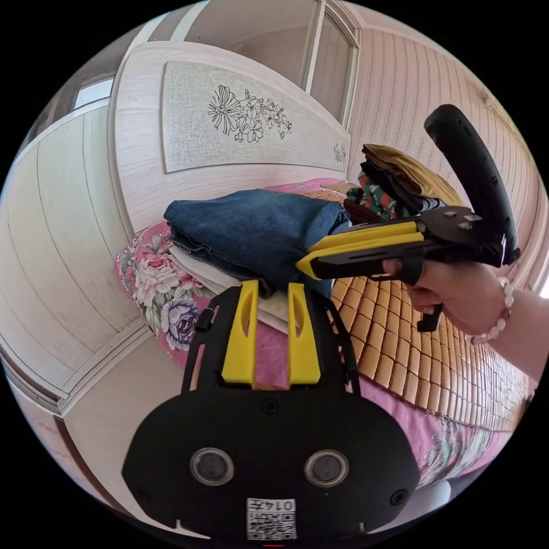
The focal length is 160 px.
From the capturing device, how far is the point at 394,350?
0.457 feet

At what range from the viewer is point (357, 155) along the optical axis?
127.2cm

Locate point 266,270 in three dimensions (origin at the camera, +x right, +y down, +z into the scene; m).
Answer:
(-0.009, -0.009, 0.154)

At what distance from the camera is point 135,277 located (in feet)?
0.68

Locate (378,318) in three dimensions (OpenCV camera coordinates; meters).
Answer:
(0.127, 0.048, 0.172)

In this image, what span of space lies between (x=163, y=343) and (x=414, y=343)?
12.13 inches

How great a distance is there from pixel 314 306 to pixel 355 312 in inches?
4.64

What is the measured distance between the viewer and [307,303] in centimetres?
9.8

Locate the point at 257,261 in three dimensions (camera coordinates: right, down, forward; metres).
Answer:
(-0.018, -0.018, 0.156)

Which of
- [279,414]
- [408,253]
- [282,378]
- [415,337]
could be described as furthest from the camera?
[415,337]

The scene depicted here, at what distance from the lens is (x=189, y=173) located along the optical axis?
0.32 m

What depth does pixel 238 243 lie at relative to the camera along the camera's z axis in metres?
0.16

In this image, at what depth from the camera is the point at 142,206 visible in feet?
0.86

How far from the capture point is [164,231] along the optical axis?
10.78 inches

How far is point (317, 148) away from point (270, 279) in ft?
3.25

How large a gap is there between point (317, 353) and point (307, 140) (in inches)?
36.92

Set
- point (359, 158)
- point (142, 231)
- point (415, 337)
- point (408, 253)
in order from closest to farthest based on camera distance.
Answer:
1. point (408, 253)
2. point (415, 337)
3. point (142, 231)
4. point (359, 158)

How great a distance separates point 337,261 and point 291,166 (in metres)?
0.73

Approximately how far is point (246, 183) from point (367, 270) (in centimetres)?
53.0

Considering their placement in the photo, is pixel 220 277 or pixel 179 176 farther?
pixel 179 176

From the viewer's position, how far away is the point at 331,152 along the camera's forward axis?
0.93m

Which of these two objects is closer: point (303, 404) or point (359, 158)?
point (303, 404)
